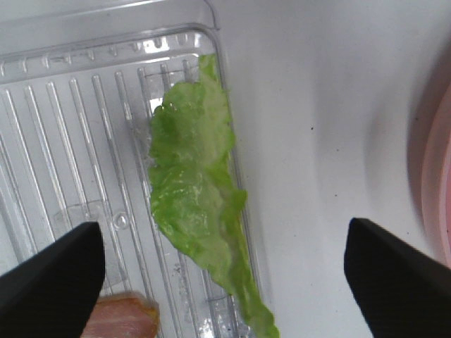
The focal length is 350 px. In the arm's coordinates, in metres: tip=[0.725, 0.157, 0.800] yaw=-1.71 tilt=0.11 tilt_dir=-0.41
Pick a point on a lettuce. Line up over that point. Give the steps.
Lettuce: at (194, 191)
Where the gripper would land: (219, 192)
Offset right in the picture ≈ -0.013 m
Offset up in the picture ≈ -0.001 m
Picture right, in the arm's axes = (cos(yaw), sin(yaw)) = (cos(-1.71), sin(-1.71)) = (-0.139, -0.990)
Picture up, in the arm's axes = (-sin(yaw), cos(yaw)) = (0.990, -0.139)
Move = offset right · picture right + offset up · picture up = -0.013 · (-0.139, -0.990) + (-0.001) · (0.990, -0.139) = (0.001, 0.013) m
New position = tip + move = (0.725, 0.157) + (0.001, 0.013) = (0.726, 0.170) m
Distance to move = √(0.001² + 0.013²) = 0.013 m
Lined up to begin with (within 0.02 m)? 0.013 < 0.02, so yes
